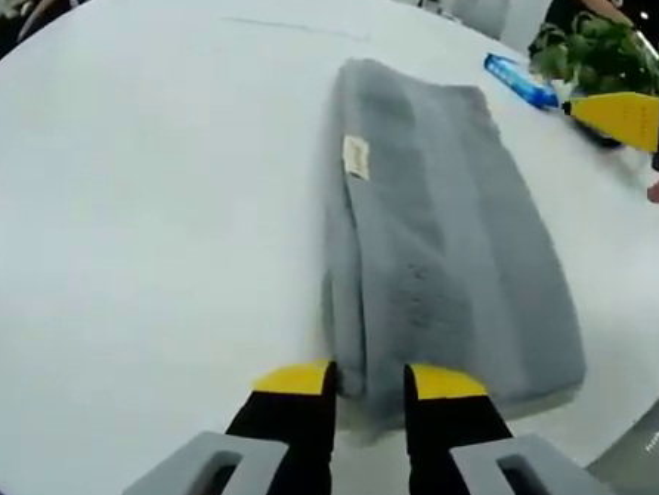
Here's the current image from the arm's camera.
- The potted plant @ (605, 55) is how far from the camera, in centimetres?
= 35.1
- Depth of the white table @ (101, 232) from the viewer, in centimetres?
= 14.9
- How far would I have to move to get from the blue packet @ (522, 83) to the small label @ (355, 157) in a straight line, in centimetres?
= 50.2
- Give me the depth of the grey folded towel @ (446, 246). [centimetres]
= 17.9
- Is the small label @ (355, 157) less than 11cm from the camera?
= Nope.
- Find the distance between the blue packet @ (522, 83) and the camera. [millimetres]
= 460
